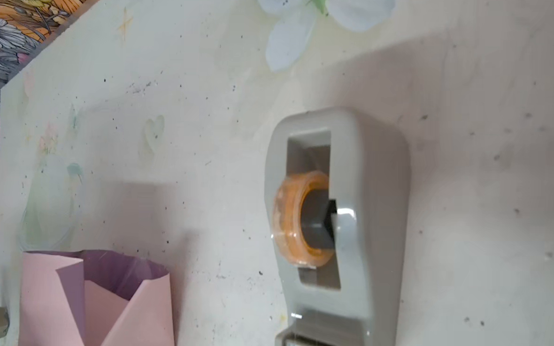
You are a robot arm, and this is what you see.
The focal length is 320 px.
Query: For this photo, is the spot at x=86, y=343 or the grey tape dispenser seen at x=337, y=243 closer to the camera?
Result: the grey tape dispenser seen at x=337, y=243
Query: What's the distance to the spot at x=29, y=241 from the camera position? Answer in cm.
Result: 51.5 cm
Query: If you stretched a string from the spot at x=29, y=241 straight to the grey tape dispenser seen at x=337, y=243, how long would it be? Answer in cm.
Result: 58.2 cm
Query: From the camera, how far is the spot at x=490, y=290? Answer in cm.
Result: 13.2 cm
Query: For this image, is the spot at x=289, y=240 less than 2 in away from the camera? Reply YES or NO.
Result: NO
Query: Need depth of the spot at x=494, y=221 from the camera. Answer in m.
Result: 0.136 m
